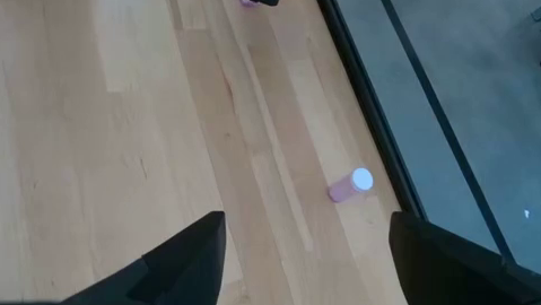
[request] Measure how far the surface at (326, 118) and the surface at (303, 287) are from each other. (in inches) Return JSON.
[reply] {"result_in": 9.1}
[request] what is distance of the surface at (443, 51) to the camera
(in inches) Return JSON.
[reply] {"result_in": 82.1}
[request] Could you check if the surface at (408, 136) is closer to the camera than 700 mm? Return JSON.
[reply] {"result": false}
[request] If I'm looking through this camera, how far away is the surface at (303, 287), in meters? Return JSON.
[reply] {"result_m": 0.408}
